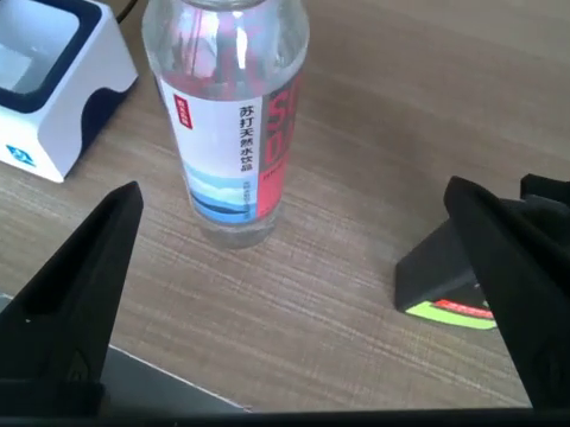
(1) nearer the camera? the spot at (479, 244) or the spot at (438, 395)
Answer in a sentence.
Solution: Pretty sure it's the spot at (479, 244).
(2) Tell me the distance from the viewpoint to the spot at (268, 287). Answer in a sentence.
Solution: I'd say 247 millimetres.
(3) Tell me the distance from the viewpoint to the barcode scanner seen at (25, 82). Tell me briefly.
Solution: About 216 millimetres.
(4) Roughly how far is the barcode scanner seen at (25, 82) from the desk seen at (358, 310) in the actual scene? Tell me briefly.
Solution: 242 millimetres or so.
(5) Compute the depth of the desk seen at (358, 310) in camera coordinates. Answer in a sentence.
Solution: It's 245 millimetres away.
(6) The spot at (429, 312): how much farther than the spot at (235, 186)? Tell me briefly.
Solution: About 57 millimetres further away.
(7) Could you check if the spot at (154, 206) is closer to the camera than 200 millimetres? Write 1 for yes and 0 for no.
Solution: 0
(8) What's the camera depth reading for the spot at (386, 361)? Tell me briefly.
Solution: Estimated at 235 millimetres.
